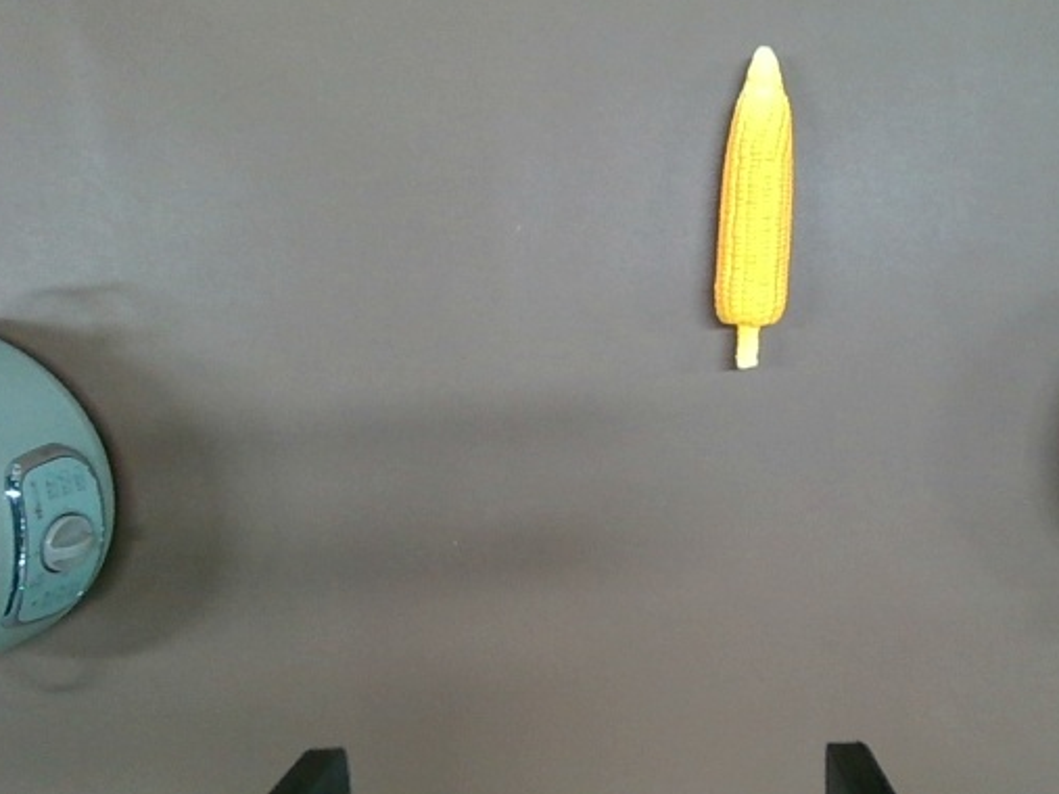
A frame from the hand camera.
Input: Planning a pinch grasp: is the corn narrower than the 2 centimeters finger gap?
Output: No
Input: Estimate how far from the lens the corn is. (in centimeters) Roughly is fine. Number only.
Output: 52
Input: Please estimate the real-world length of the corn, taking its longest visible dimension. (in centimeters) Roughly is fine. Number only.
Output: 21
